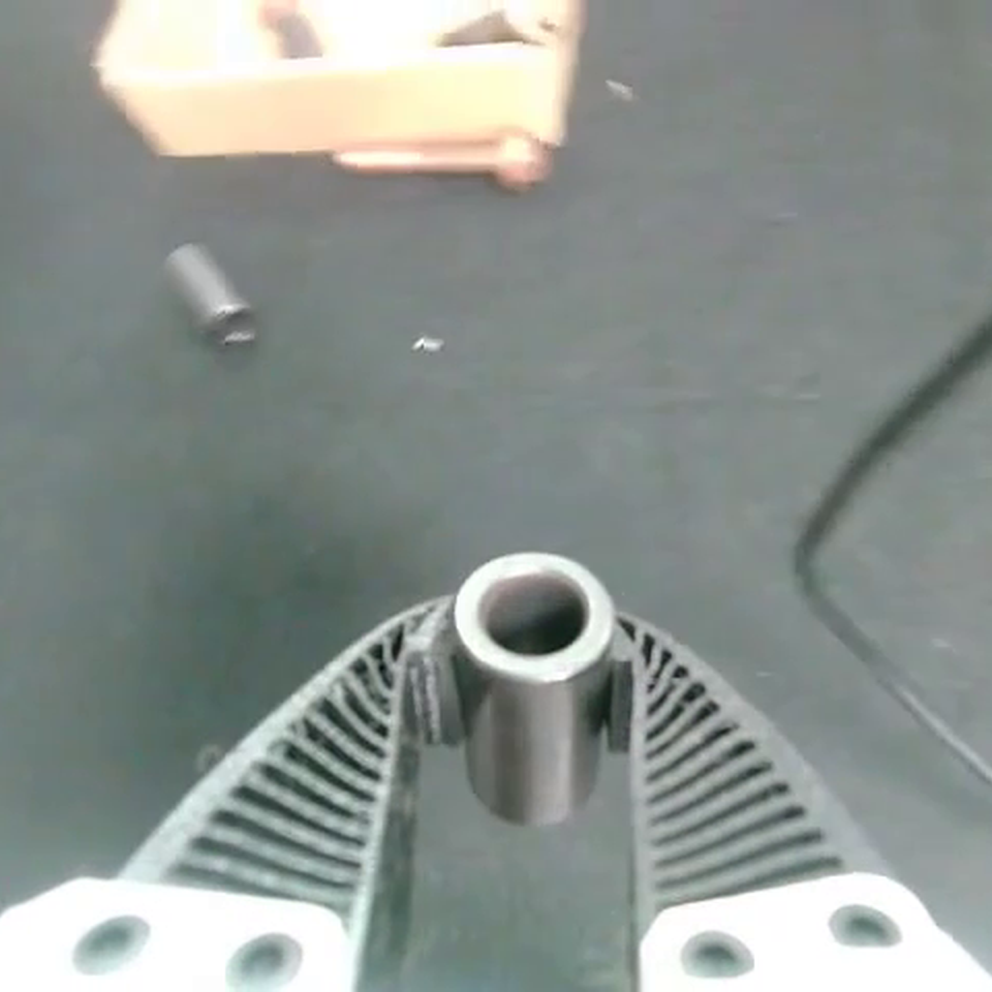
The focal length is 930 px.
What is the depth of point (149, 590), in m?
0.288
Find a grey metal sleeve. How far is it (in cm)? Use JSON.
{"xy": [530, 614], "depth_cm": 12.1}
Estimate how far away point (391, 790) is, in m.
0.094
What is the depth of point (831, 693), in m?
0.249
